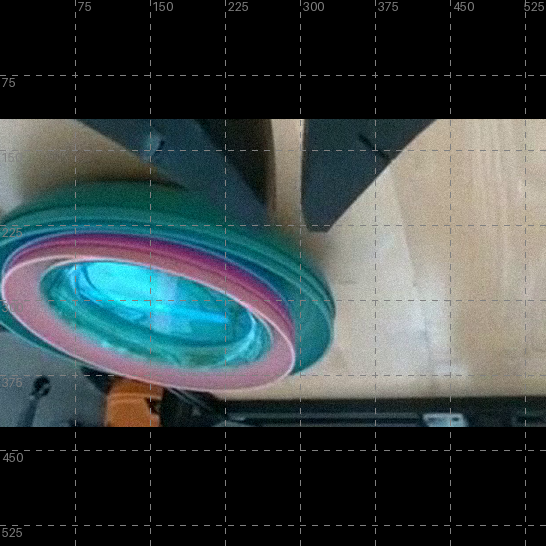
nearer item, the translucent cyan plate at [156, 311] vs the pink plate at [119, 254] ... The pink plate.
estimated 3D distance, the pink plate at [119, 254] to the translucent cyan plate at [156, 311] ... 11.1 cm.
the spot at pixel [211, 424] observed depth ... 79.1 cm.
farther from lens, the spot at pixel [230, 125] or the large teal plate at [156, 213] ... The large teal plate at [156, 213].
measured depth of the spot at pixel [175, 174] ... 8.4 cm.
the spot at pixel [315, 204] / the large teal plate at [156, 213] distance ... 25.3 cm.
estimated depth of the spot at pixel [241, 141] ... 8.5 cm.
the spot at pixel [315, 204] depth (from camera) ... 9.3 cm.
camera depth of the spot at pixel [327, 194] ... 8.7 cm.
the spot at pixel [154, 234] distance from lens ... 33.7 cm.
